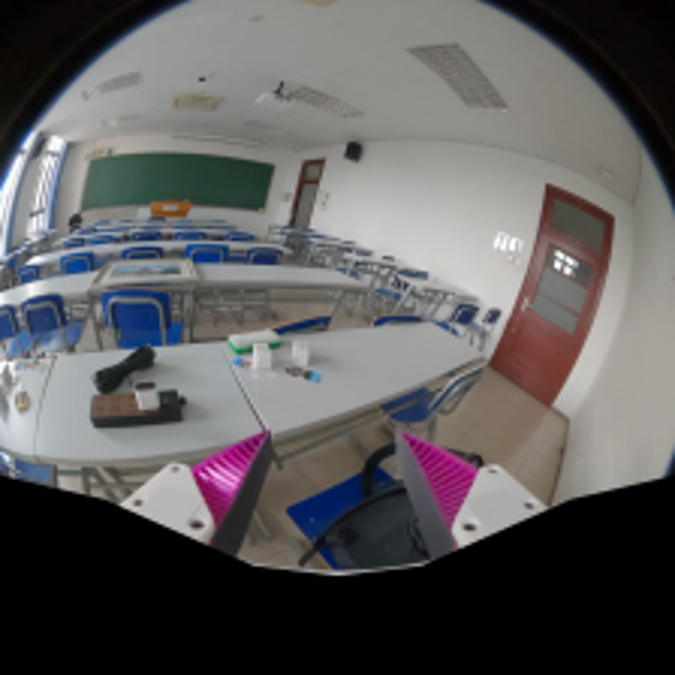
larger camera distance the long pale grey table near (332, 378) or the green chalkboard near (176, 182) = green chalkboard
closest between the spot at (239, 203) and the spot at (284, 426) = spot at (284, 426)
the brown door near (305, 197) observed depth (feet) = 20.5
